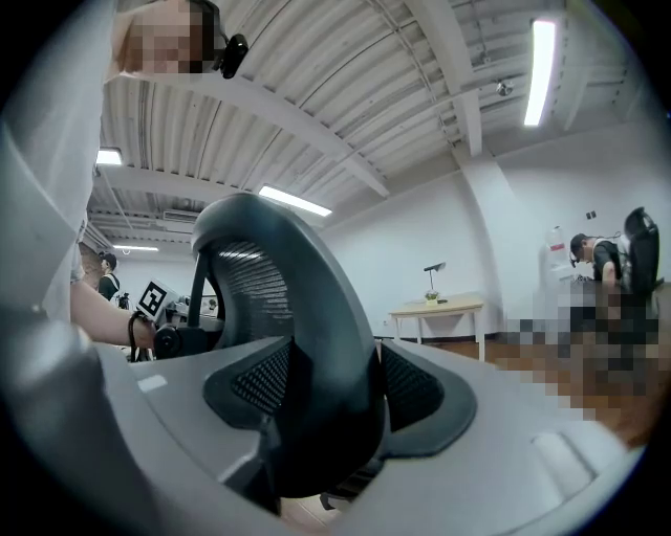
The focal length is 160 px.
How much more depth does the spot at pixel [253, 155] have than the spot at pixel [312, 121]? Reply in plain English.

That's about 0.35 m.

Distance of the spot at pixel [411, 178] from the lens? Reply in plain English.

Around 2.36 m.

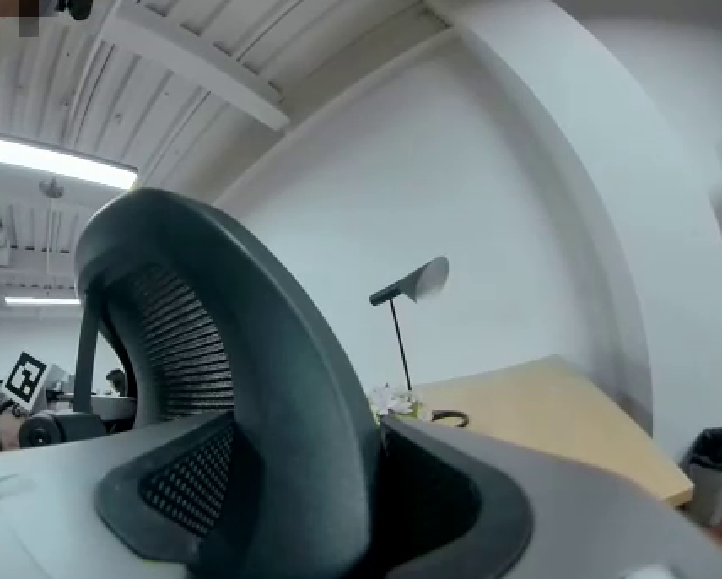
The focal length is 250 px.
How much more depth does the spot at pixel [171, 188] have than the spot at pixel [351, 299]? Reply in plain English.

That's about 0.53 m.

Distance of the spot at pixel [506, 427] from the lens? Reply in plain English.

Around 0.57 m.

